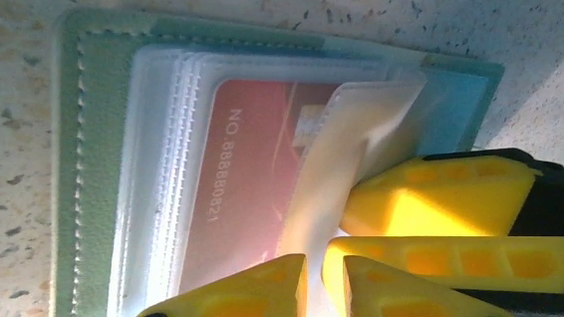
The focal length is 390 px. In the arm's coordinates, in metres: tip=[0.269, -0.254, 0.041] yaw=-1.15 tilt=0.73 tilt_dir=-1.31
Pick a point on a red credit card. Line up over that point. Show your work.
Red credit card: pixel (264, 121)
Where the gripper would land: (275, 227)
Error right in the image ≈ 0.001 m
Error up in the image ≈ 0.034 m
Image right, in the arm's axes = (cos(yaw), sin(yaw)) = (cos(-1.15), sin(-1.15)) = (0.408, -0.913)
Image up, in the arm's axes = (-sin(yaw), cos(yaw)) = (0.913, 0.408)
Move = error right × image right + error up × image up = 0.001 × (0.408, -0.913) + 0.034 × (0.913, 0.408) = (0.031, 0.013) m
Goal = tip + move = (0.269, -0.254) + (0.031, 0.013) = (0.300, -0.241) m
Distance to move = √(0.031² + 0.013²) = 0.034 m
Lined up already (within 0.02 m)? 0.034 ≥ 0.02, so no
